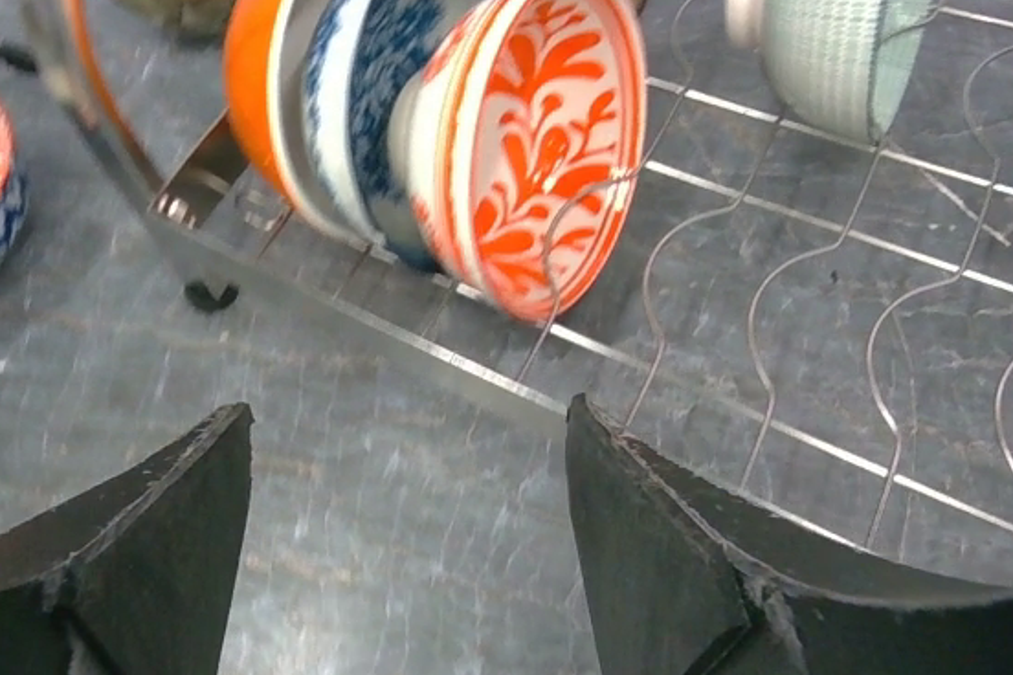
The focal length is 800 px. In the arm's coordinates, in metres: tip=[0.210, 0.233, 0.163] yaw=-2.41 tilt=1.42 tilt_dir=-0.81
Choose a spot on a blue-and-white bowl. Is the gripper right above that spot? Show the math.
Blue-and-white bowl: pixel (389, 17)
Where the gripper would land: (474, 595)
Offset right in the image ≈ -0.010 m
Offset up in the image ≈ 0.142 m
Image right, in the arm's axes = (cos(yaw), sin(yaw)) = (cos(-2.41), sin(-2.41)) = (-0.744, -0.668)
Image up, in the arm's axes = (-sin(yaw), cos(yaw)) = (0.668, -0.744)
Move = offset right · image right + offset up · image up = -0.010 · (-0.744, -0.668) + 0.142 · (0.668, -0.744) = (0.102, -0.099) m
Goal = tip + move = (0.210, 0.233) + (0.102, -0.099) = (0.312, 0.134) m
Length of the move = √(0.102² + (-0.099)²) = 0.142 m
Lined up (within 0.02 m)? 0.142 ≥ 0.02, so no
